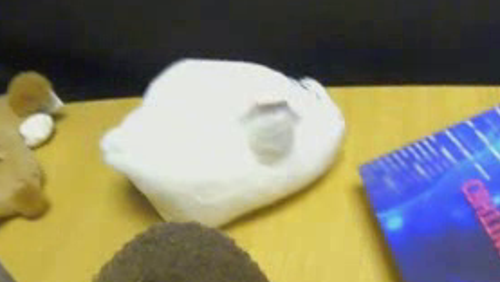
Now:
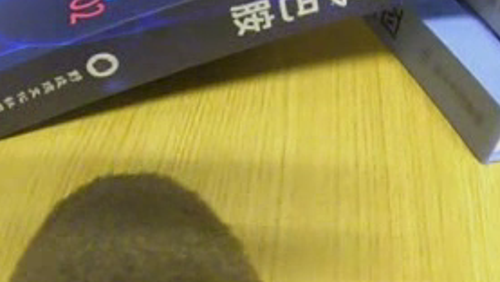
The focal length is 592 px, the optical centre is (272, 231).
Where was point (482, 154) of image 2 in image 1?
out of view
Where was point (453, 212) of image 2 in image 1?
out of view
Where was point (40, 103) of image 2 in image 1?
out of view
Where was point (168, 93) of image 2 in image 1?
out of view
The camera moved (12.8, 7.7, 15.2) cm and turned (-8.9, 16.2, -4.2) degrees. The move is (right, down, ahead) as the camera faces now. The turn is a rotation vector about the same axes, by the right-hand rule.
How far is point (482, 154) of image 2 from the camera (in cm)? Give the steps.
Same point in image 1: out of view, so can't triangulate
Depth by eye ≈ 24.9 cm
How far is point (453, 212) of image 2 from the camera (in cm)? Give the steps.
Same point in image 1: out of view, so can't triangulate
Depth by eye ≈ 23.4 cm
